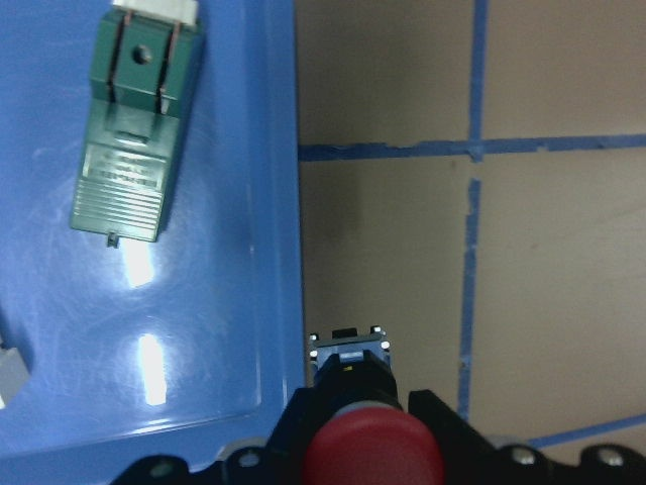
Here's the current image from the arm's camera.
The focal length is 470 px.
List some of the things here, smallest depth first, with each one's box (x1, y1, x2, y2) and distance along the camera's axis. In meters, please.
- green plastic connector: [71, 8, 204, 247], 0.216 m
- white plastic part: [0, 348, 29, 409], 0.259 m
- blue plastic tray: [0, 0, 304, 485], 0.290 m

